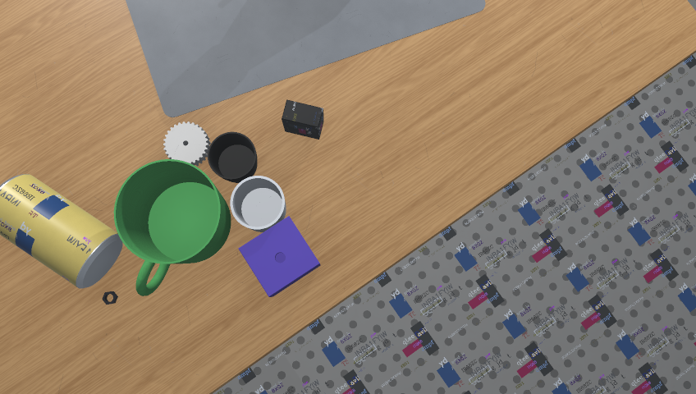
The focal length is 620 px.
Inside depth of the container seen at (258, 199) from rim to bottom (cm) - 5cm
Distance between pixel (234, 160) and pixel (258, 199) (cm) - 5cm
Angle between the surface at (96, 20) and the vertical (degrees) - 90 degrees
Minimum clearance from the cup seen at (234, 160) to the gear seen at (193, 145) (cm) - 1cm
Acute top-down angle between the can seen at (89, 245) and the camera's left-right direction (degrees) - 33 degrees
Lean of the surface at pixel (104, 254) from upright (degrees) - 1 degree
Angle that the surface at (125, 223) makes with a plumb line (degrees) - 3 degrees
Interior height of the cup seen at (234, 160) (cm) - 4cm
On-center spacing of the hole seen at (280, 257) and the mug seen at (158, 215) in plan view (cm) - 11cm
